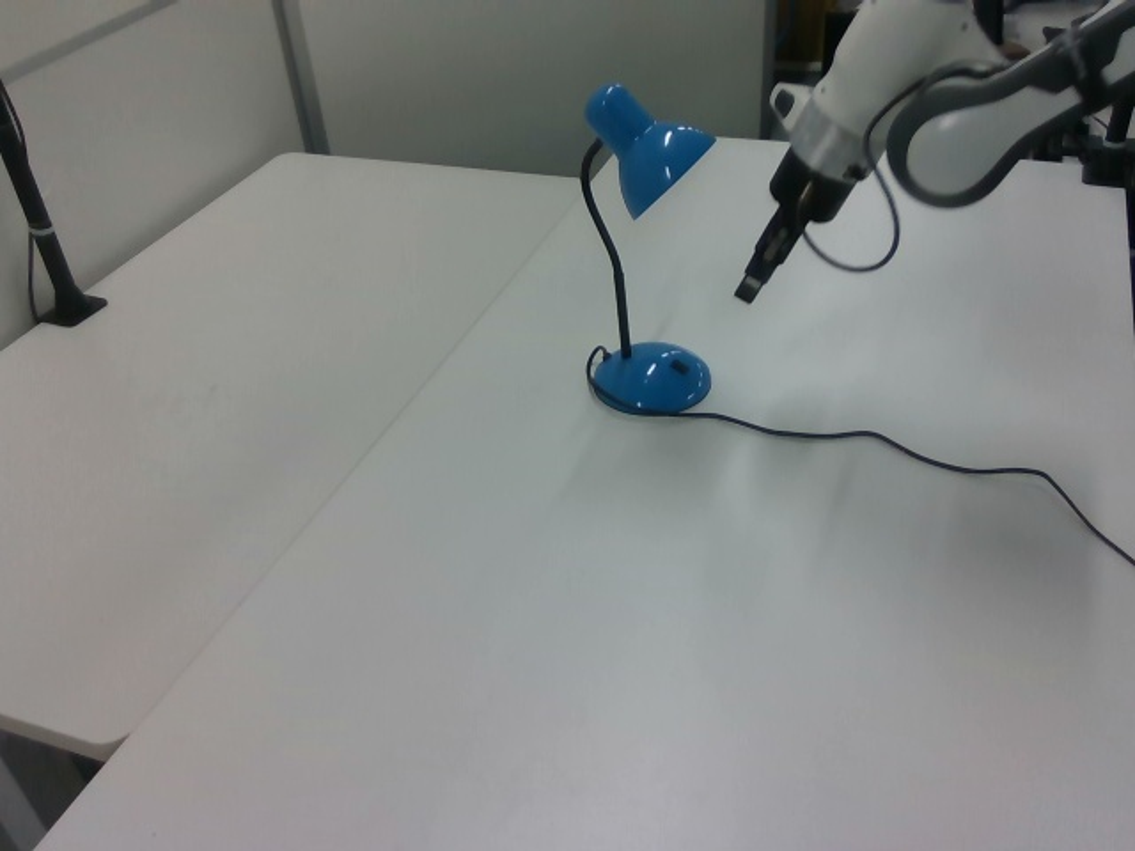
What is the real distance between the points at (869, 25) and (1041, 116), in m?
0.176
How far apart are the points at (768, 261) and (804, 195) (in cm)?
7.2
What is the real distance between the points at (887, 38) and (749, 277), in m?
0.290
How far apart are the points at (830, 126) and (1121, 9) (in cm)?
25.7
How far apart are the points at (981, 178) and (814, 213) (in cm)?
19.8
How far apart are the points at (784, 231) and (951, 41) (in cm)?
22.9
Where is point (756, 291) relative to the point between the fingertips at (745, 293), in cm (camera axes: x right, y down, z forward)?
0.9, 0.0, -1.5
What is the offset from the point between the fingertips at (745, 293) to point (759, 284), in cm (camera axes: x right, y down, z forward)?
1.2, -0.7, -2.1
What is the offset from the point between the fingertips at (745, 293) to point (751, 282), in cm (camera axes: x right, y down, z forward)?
0.1, -0.8, -2.6
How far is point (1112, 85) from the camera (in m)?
0.826
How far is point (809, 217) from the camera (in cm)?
106.1
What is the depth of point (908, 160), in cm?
89.8
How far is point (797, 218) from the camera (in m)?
1.063
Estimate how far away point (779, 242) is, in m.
1.074
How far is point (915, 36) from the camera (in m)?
0.924
